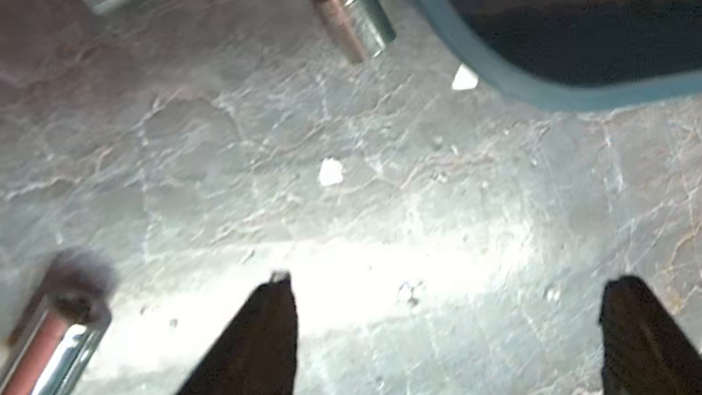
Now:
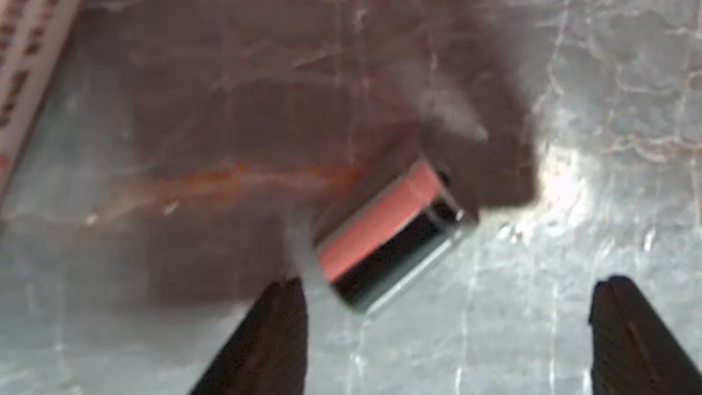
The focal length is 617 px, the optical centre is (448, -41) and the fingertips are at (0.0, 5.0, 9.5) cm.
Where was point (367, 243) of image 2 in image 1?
[34, 379]
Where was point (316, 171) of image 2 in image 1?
[1, 343]
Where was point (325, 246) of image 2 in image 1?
[4, 393]
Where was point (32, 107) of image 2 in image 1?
out of view
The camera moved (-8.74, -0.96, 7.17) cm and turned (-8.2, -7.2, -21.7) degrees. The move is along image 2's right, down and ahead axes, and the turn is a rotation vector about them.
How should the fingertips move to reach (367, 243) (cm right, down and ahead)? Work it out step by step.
In image 1: (34, 379)
Lens distortion: small
With the camera's turn undone = (34, 379) rotated by (8.2, 7.2, 21.7) degrees = (67, 97)
Shift in x = 67 - 367 = -300 px
Pixels from centre = 67 - 448 = -381 px
Depth = (focal length * move right - pixels from centre * move ahead) / shift = (617 * (-8.74) - (-381) * 7.17) / (-300) = (-5392.58 - (-2731.77)) / (-300) = -2660.81 / (-300) = 8.9 cm
Right of the camera: about -1.2 cm
Down from the camera: about 3.8 cm
Offset = (right, down, depth) - fingertips = (-1.2, 3.8, 8.9) - (0.0, 5.0, 9.5) = (-1.2, -1.2, -0.6) cm
Is that point where the fingertips would close? maybe
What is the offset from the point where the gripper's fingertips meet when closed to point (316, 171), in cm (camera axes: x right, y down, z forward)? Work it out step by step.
In image 1: (1, 343)
Lens distortion: small
With the camera's turn undone = (1, 343) rotated by (8.2, 7.2, 21.7) degrees = (51, 58)
Shift in x = 51 - 316 = -265 px
Pixels from centre = 51 - 448 = -397 px
Depth = (focal length * move right - pixels from centre * move ahead) / shift = (617 * (-8.74) - (-397) * 7.17) / (-265) = (-5392.58 - (-2846.49)) / (-265) = -2546.09 / (-265) = 9.6 cm
Right of the camera: about -2.0 cm
Down from the camera: about 3.1 cm
Offset = (right, down, depth) - fingertips = (-2.0, 3.1, 9.6) - (0.0, 5.0, 9.5) = (-2.0, -1.9, 0.1) cm
Is that point where the fingertips would close? maybe
